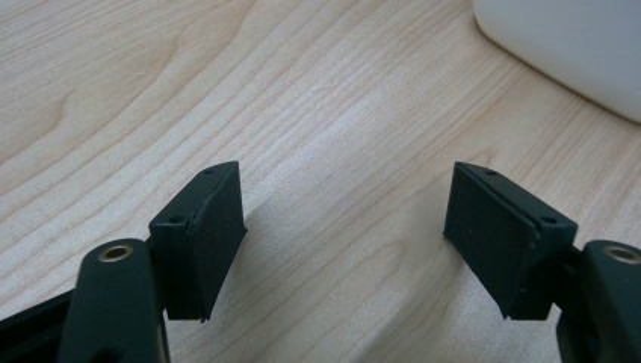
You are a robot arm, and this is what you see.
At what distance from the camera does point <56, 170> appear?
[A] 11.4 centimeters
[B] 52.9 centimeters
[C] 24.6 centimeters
A
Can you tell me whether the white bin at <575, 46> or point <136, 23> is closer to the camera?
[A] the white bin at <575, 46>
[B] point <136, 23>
A
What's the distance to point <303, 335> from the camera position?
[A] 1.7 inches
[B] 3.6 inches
B
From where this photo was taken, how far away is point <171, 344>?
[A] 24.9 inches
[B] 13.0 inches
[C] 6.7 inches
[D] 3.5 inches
D
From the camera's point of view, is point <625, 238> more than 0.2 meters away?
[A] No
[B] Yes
A
